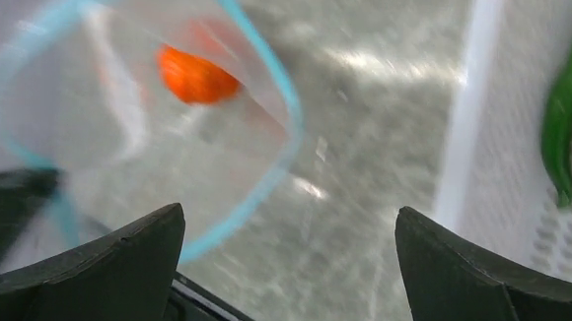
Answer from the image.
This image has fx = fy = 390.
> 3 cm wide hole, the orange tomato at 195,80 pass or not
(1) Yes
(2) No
2
